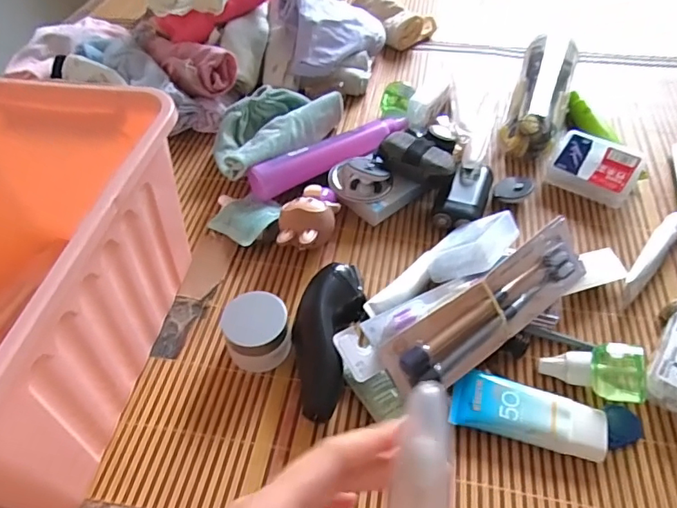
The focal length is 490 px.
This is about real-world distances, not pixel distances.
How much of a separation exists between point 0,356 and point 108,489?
6.76 inches

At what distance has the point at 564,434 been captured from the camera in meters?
0.373

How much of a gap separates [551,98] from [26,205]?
572mm

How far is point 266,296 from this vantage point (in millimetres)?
408

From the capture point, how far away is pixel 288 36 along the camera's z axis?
653 millimetres

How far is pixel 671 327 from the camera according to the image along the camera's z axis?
0.416m

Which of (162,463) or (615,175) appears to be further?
(615,175)

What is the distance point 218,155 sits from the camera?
1.792ft

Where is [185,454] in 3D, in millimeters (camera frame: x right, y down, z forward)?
(-116, 152, 374)

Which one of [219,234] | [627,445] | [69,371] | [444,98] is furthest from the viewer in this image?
[444,98]

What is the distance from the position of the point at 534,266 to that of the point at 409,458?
0.276m

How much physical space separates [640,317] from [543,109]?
251mm

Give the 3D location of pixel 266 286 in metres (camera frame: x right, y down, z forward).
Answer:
(-0.069, 0.031, 0.474)

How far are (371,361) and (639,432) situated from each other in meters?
0.217

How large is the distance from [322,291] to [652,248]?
0.323 m

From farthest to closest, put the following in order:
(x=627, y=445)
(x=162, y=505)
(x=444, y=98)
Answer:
(x=444, y=98)
(x=627, y=445)
(x=162, y=505)

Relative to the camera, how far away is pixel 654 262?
1.533 ft

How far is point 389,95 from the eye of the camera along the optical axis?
0.617 meters

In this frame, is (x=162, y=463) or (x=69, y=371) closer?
(x=69, y=371)

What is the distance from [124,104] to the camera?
1.271 ft

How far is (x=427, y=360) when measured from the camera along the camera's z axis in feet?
1.267

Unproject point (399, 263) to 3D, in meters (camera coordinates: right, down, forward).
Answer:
(0.061, 0.009, 0.497)

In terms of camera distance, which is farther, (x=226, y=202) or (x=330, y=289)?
(x=226, y=202)
